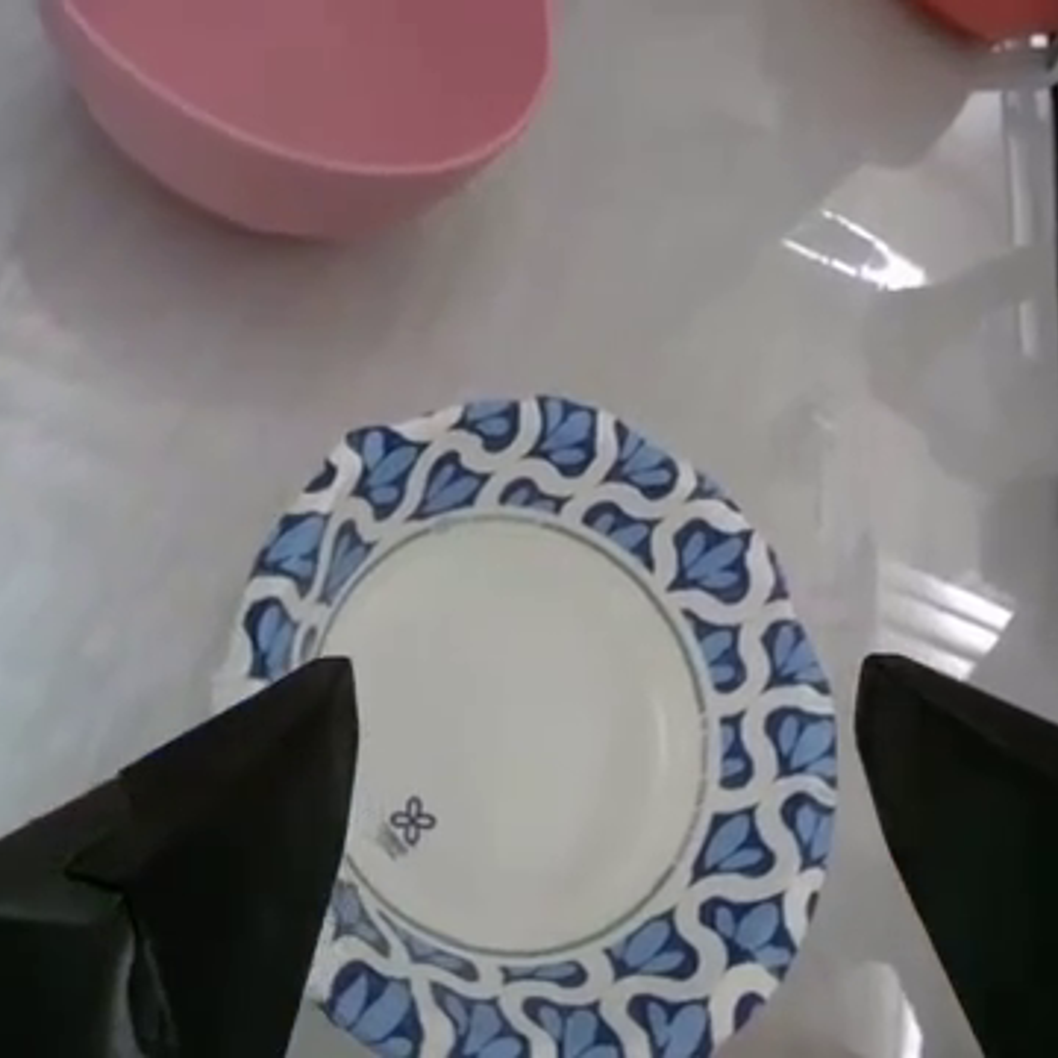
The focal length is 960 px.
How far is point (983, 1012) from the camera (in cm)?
8.4
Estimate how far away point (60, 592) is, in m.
0.244
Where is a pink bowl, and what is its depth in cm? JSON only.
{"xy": [312, 113], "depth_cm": 31.5}
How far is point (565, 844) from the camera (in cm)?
27.6
